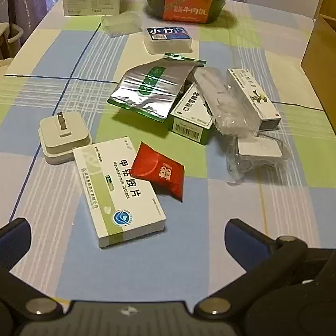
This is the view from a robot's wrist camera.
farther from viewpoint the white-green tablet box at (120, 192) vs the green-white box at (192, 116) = The green-white box
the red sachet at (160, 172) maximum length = 6.1 cm
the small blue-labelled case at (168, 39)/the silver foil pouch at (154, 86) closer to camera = The silver foil pouch
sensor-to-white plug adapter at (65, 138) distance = 35.5 cm
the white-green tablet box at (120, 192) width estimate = 6.7 cm
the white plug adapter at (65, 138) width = 6.2 cm
